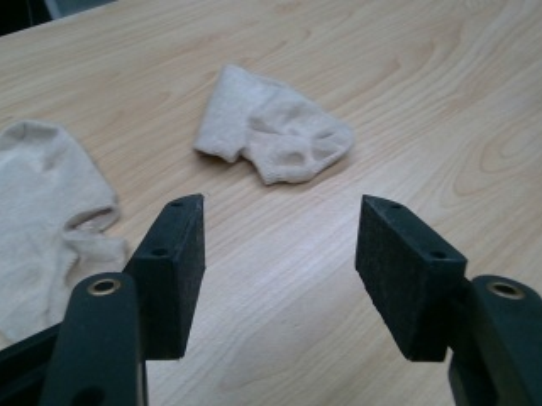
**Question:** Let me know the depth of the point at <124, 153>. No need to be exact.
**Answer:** 26 cm

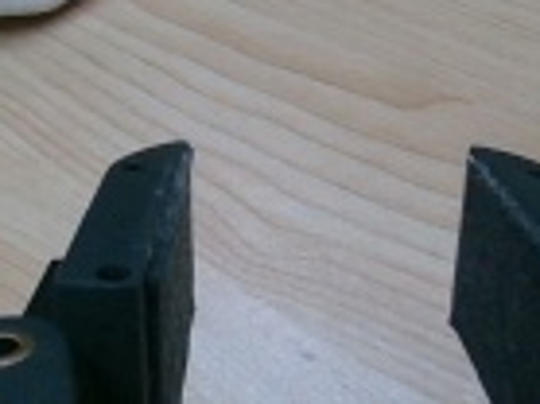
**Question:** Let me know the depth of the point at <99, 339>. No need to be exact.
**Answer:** 7 cm

